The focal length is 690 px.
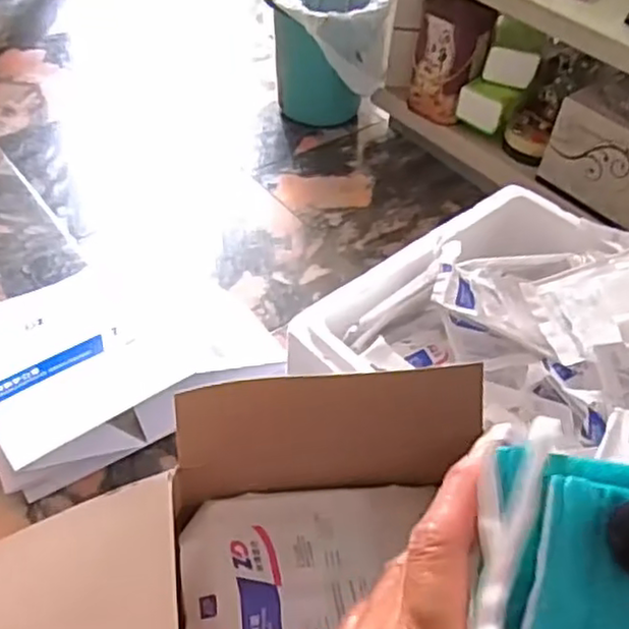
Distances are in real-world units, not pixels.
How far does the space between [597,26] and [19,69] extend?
128.7cm

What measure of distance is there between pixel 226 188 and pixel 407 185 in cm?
37.0

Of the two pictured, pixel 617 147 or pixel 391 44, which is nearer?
pixel 617 147

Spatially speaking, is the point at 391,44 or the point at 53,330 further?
the point at 391,44

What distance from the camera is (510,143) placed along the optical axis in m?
1.331

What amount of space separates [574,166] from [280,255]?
0.543 meters

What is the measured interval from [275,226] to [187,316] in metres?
0.315

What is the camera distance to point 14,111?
1.526m

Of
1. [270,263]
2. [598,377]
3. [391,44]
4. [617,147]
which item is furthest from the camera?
[391,44]

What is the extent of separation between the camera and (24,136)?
57.75 inches

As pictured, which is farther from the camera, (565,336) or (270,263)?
(270,263)

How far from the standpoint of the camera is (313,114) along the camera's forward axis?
1471mm

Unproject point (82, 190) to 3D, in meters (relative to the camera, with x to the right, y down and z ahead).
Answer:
(-0.463, -0.247, 1.371)

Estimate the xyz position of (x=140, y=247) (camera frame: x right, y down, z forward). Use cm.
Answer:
(-32.4, -12.5, 128.1)

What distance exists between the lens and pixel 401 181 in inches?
54.54

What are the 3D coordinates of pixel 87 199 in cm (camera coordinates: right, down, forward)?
(-45.0, -22.7, 135.7)

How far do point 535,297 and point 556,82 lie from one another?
0.643m

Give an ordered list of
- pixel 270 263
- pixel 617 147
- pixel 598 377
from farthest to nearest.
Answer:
pixel 270 263, pixel 617 147, pixel 598 377

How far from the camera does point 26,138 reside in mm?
1461

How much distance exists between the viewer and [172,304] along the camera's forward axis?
3.656ft

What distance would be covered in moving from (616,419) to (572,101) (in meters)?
0.676

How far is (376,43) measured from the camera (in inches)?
56.54

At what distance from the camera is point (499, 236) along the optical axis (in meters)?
0.971
